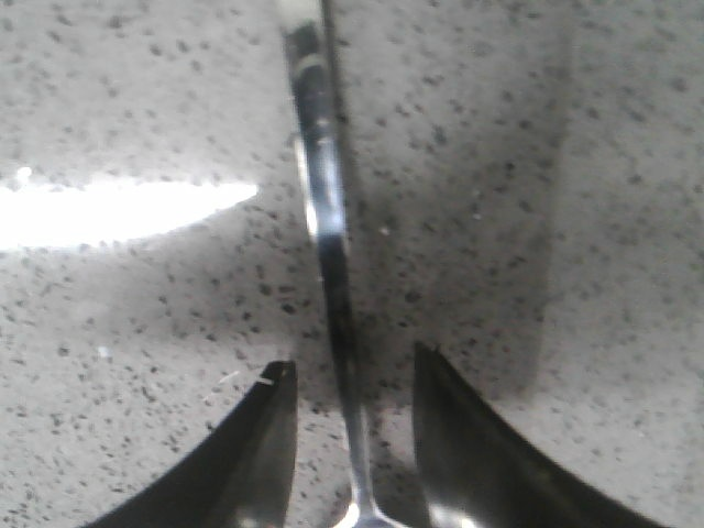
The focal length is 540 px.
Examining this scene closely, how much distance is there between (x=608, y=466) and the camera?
14.9cm

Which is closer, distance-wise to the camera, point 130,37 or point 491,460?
point 491,460

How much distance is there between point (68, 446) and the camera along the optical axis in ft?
0.45

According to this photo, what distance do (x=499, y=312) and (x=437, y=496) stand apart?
5.0 cm

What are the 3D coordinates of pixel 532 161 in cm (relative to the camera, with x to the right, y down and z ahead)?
(4.1, -2.0, 12.0)

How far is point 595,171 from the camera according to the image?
0.12m

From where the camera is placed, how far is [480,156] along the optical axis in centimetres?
11.9

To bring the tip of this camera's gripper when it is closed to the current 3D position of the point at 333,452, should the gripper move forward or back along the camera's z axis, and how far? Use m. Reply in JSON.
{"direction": "forward", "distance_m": 0.025}

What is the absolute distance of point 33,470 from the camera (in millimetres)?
138

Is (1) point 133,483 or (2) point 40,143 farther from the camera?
(1) point 133,483

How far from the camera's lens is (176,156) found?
0.12 metres

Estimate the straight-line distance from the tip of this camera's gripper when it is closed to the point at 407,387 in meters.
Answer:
0.02

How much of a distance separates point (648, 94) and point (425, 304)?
67 millimetres

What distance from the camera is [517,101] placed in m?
0.12

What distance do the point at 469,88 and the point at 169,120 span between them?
63mm

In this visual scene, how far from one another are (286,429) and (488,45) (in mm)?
85

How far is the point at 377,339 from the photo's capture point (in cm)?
13.2

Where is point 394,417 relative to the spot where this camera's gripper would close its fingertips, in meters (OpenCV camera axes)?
(0.009, 0.011, 0.023)

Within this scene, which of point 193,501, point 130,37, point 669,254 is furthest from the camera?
point 669,254

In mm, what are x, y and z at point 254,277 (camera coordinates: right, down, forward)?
(-22, 6, 125)

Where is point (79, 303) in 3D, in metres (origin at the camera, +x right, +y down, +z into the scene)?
(-0.061, 0.012, 0.124)

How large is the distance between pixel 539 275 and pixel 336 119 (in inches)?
2.38

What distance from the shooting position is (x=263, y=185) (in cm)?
11.8

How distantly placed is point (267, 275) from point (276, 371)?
0.03m

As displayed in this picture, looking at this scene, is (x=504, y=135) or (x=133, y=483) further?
(x=133, y=483)

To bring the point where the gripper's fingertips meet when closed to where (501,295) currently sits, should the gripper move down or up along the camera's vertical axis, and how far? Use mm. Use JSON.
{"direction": "up", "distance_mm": 21}

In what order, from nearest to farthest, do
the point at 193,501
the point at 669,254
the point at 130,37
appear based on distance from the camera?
the point at 193,501
the point at 130,37
the point at 669,254
